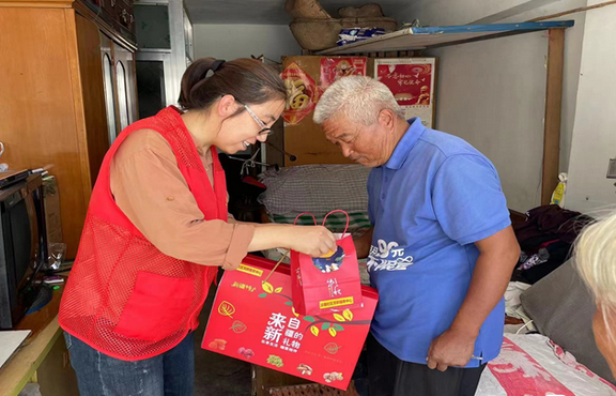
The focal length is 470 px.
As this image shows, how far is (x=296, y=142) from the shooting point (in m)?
5.34

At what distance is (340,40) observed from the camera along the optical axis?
4.87m

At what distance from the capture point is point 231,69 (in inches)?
51.7

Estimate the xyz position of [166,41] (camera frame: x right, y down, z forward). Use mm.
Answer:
(-1400, -1547, 4693)

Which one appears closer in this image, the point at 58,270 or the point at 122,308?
the point at 122,308

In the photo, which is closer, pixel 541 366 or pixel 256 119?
pixel 256 119

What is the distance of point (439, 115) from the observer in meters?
5.09

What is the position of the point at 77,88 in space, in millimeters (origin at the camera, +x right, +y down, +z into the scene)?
(-1096, -521, 2250)

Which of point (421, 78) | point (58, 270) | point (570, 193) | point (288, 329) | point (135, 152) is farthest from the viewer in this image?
point (421, 78)

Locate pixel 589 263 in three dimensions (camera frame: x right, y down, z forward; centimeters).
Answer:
(44, 10, 74)

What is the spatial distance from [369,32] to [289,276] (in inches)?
151

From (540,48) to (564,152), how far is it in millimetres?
729

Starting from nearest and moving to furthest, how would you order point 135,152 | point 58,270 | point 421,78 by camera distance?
point 135,152 → point 58,270 → point 421,78

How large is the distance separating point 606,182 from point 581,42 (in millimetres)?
878

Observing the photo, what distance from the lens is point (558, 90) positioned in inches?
118

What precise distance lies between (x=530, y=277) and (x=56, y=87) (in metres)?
2.60

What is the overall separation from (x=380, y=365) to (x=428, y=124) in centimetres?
380

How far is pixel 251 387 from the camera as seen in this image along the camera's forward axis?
2.61 m

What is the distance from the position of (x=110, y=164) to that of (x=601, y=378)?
1.99m

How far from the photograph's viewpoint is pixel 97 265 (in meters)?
1.30

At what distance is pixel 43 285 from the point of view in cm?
212

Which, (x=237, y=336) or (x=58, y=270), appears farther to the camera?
(x=58, y=270)

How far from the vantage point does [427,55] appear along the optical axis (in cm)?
517
